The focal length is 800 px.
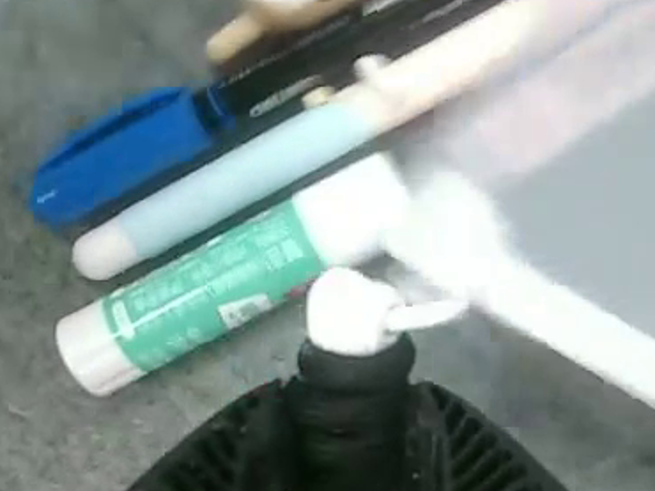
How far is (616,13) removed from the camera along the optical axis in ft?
0.548

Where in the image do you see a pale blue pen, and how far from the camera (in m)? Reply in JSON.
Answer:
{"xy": [227, 188], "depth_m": 0.170}

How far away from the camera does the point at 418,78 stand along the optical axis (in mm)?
161

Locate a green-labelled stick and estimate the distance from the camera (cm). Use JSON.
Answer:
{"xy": [202, 305], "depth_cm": 16.8}

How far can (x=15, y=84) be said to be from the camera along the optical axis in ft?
0.570

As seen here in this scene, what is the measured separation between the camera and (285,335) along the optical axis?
0.185 meters

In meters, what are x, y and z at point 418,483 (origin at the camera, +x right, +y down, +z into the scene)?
(0.014, 0.036, 0.120)

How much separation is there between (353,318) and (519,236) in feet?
0.217

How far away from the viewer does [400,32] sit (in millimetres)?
166

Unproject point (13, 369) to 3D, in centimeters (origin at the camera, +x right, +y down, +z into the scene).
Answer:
(-7.1, 2.8, 18.8)

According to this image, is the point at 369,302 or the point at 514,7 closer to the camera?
the point at 369,302

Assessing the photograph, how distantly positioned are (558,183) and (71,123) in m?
0.104

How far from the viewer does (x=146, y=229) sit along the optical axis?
0.571 ft

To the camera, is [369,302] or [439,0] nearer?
[369,302]

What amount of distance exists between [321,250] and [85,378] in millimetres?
55

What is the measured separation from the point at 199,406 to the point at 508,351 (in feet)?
0.242

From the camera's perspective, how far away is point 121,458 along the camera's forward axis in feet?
0.630

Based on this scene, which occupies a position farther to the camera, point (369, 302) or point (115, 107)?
point (115, 107)

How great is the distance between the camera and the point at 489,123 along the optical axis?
17.3cm

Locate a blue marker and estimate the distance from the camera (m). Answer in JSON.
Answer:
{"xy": [121, 153], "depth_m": 0.171}
